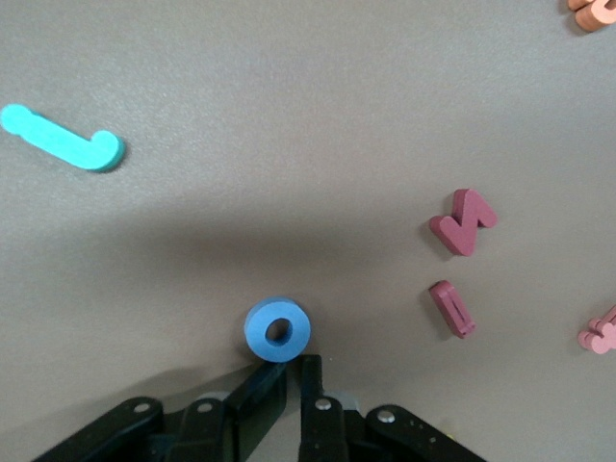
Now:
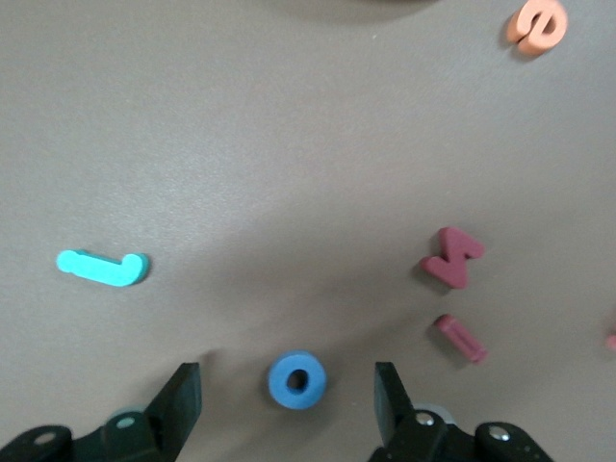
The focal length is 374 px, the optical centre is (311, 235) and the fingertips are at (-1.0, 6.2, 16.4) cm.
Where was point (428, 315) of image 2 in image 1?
[427, 278]
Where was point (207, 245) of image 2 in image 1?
[201, 146]
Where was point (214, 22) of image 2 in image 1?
out of view
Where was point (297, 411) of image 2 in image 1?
[274, 363]
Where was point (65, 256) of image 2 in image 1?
[14, 112]
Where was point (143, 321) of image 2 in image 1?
[105, 221]
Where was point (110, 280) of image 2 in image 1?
[71, 157]
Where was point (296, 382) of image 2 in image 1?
[277, 332]
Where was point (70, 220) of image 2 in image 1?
[26, 70]
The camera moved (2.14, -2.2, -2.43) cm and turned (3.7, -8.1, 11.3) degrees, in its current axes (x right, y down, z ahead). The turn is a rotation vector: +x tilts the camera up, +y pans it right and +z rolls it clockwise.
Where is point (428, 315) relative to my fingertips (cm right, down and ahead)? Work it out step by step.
Match in image 1: (427, 278)
Lens distortion: small
Without the rotation = (427, 278) rotated by (-3.7, 8.1, -11.3) degrees = (498, 275)
Disparity in x = 498 − 428 = 70 px
Pixels from centre = 498 − 311 = 187 px
Depth = (focal length × move right − pixels from centre × move ahead) / disparity = (374 × 2.14 − 187 × (-2.43)) / 70 = (800.36 − (-454.41)) / 70 = 1254.77 / 70 = 17.9 cm
Right of the camera = (x − centre x) × depth / focal length = (428 − 311) × 17.9 / 374 = 5.6 cm
Down from the camera = (y − centre y) × depth / focal length = (315 − 235) × 17.9 / 374 = 3.8 cm
Offset = (right, down, depth) − fingertips = (5.6, 3.8, 17.9) − (-1.0, 6.2, 16.4) = (6.6, -2.4, 1.5) cm
Between the fingers? no
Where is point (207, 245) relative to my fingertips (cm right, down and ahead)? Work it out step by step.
Match in image 1: (201, 146)
Lens distortion: small
Without the rotation = (201, 146) rotated by (-3.7, 8.1, -11.3) degrees = (245, 191)
Disparity in y = 191 − 245 = -54 px
Pixels from centre = 191 − 235 = -44 px
Depth = (focal length × move down − pixels from centre × move ahead) / disparity = (374 × (-2.2) − (-44) × (-2.43)) / (-54) = (-822.8 − 106.92) / (-54) = -929.72 / (-54) = 17.2 cm
Right of the camera = (x − centre x) × depth / focal length = (207 − 311) × 17.2 / 374 = -4.8 cm
Down from the camera = (y − centre y) × depth / focal length = (245 − 235) × 17.2 / 374 = 0.5 cm
Offset = (right, down, depth) − fingertips = (-4.8, 0.5, 17.2) − (-1.0, 6.2, 16.4) = (-3.8, -5.7, 0.8) cm
Between the fingers? no
